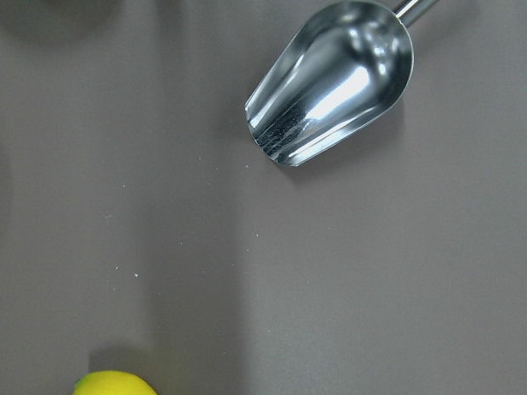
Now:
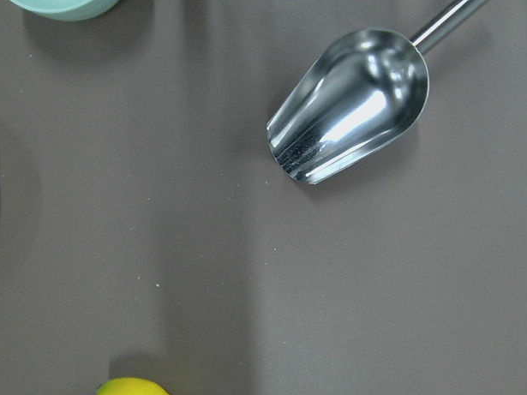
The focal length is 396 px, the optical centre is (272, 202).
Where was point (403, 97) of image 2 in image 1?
[387, 73]
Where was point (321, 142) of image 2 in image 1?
[303, 122]
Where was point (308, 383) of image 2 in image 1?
[295, 371]
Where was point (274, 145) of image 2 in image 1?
[253, 125]
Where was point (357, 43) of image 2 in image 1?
[338, 16]
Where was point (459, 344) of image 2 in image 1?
[448, 328]
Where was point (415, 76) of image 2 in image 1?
[399, 50]
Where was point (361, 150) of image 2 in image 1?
[344, 129]
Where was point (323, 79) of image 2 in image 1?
[303, 55]
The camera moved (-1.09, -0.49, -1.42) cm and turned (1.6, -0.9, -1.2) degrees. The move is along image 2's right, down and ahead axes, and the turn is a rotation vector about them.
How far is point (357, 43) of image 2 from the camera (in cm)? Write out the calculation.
Same point in image 1: (338, 16)
Lens distortion: small
Corrected for the turn = (338, 16) rotated by (-1.6, 0.9, 1.2) degrees = (347, 30)
Parallax in y = 30 - 43 = -13 px
Pixels from centre = 30 - 202 = -172 px
Depth = (focal length · move down - pixels from centre · move ahead) / parallax = (396 · (-0.49) - (-172) · (-1.42)) / (-13) = (-194.04 - 244.24) / (-13) = -438.28 / (-13) = 33.7 cm
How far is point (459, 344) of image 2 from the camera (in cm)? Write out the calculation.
Same point in image 1: (448, 328)
Lens distortion: small
Corrected for the turn = (448, 328) rotated by (-1.6, 0.9, 1.2) degrees = (454, 345)
Parallax in x = 454 - 459 = -5 px, too small to triangulate
Depth by eye ≈ 35.5 cm
